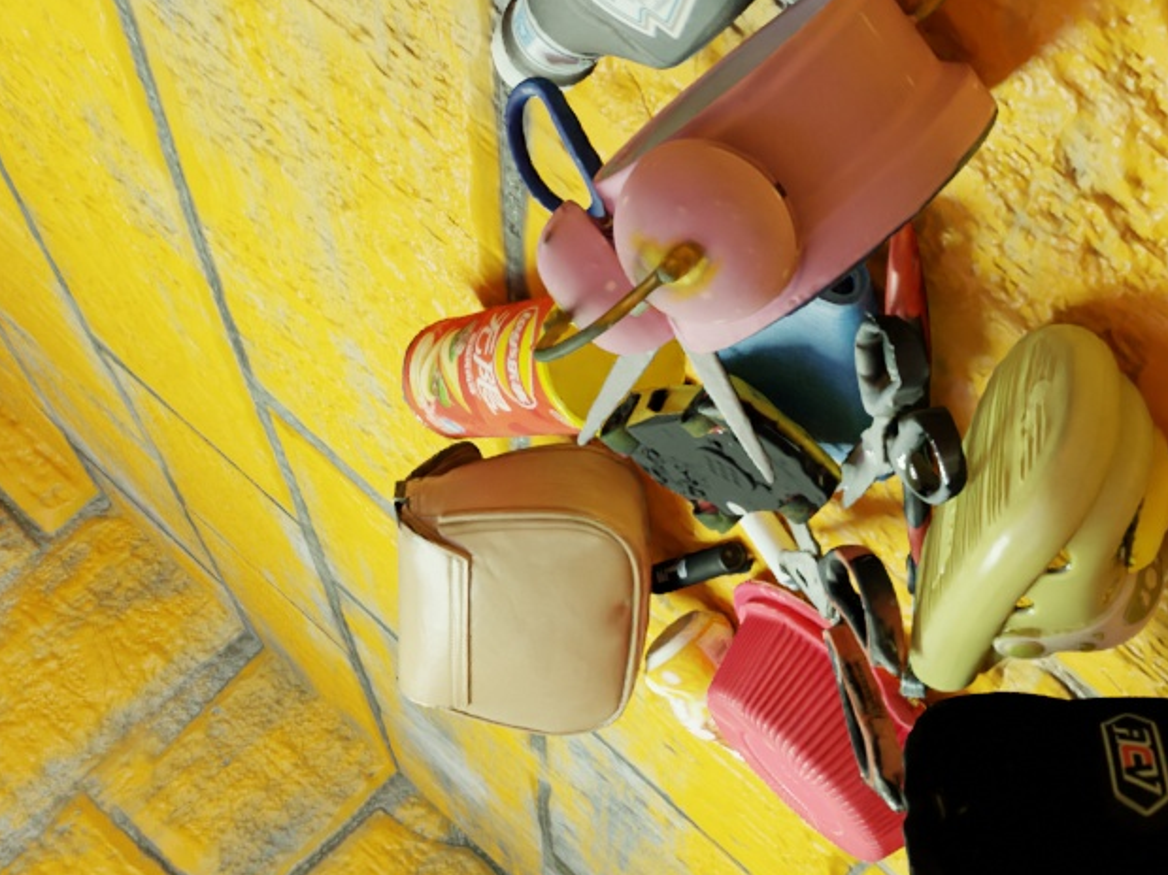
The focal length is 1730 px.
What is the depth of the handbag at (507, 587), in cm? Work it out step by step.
Edges: (533, 446), (535, 733)
True span across the line of sight ≈ 16.8 cm
Span in the image = √((535 − 533)² + (733 − 446)²) = 287 px
Distance = focal length × true span / span in the image = 1730 × 16.8 / 287 = 101.3 cm
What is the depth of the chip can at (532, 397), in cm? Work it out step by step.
Edges: (401, 373), (684, 365)
True span across the line of sight ≈ 14.2 cm
Span in the image = √((684 − 401)² + (373 − 365)²) = 283 px
Distance = focal length × true span / span in the image = 1730 × 14.2 / 283 = 86.8 cm
